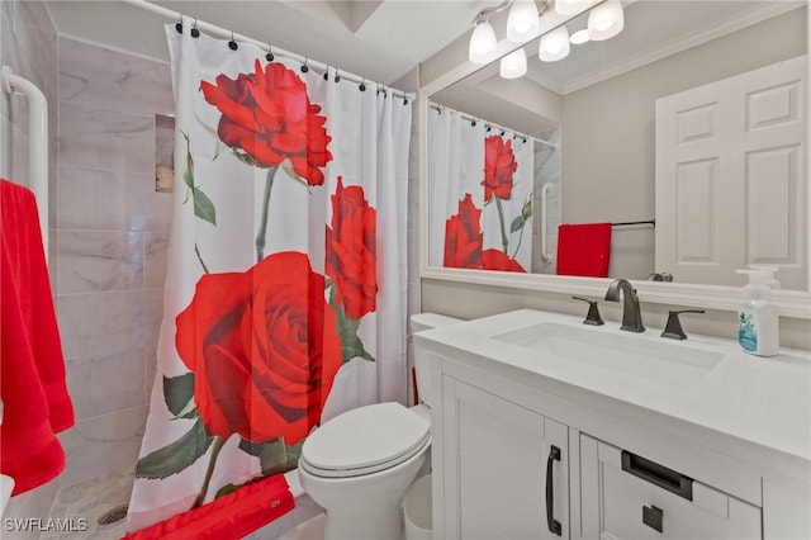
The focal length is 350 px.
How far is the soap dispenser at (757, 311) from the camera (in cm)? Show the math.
Edge pixels: (758, 265), (759, 356)
Actual size: about 20.5 cm
Size in the image = sqrt((759 - 758)^2 + (356 - 265)^2) = 91 px
Depth = focal length * actual size / size in the image = 350 * 20.5 / 91 = 78.8 cm
